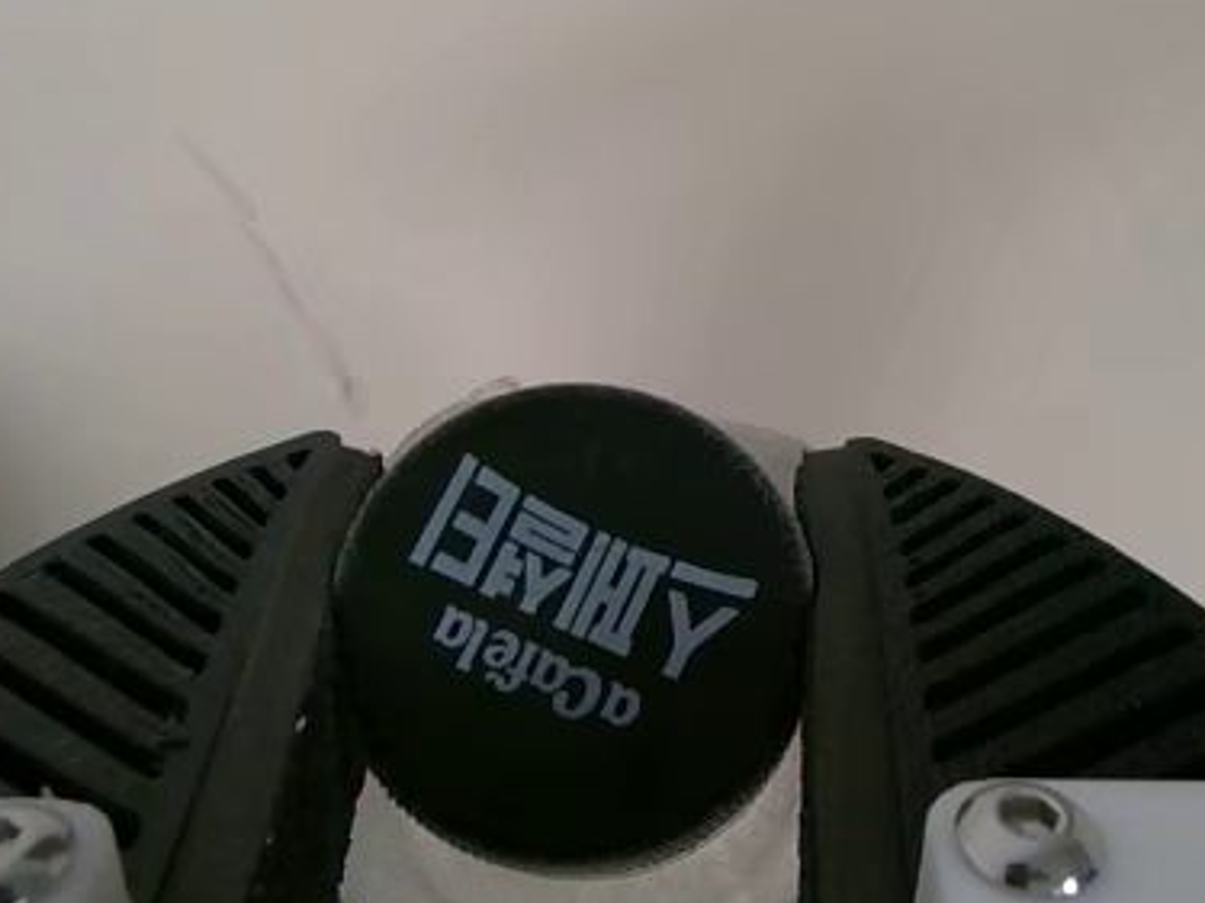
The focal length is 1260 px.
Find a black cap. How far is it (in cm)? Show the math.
Position in the image: (573, 576)
Opposite edges: (573, 387), (573, 866)
Apparent size = 866 - 387 = 479 px
True size: about 3.8 cm
Depth = focal length * true size / apparent size = 1260 * 3.8 / 479 = 10.0 cm
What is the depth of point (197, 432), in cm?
34.4
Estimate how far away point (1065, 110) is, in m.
0.381
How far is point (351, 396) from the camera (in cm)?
34.8
